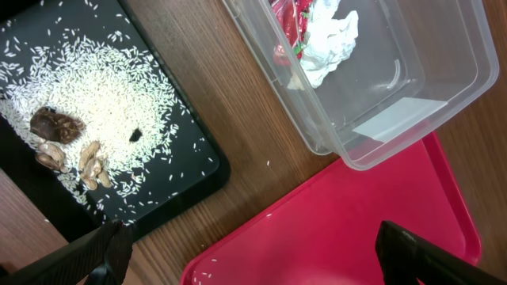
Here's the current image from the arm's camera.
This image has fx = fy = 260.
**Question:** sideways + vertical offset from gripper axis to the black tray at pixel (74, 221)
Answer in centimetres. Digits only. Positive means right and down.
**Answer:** (-20.7, 13.8)

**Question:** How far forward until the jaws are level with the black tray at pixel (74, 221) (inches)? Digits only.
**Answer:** 6.0

